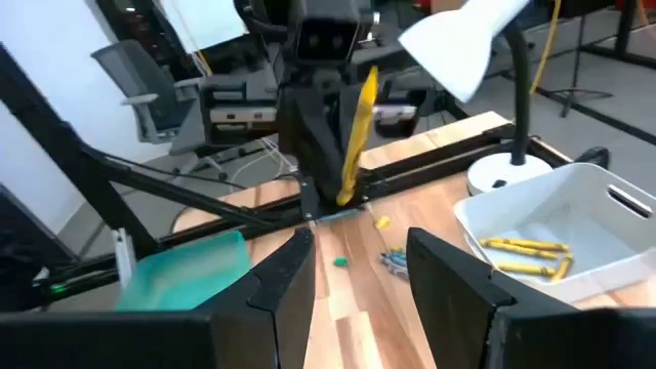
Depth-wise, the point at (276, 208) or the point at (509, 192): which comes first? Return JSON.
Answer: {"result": "point at (509, 192)"}
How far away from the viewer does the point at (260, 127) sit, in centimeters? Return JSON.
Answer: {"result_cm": 26.0}
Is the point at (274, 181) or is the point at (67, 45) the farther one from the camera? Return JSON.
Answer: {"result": "point at (67, 45)"}
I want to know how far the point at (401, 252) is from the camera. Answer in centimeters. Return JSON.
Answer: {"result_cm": 49.4}
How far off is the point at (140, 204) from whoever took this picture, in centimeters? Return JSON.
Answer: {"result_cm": 272.7}
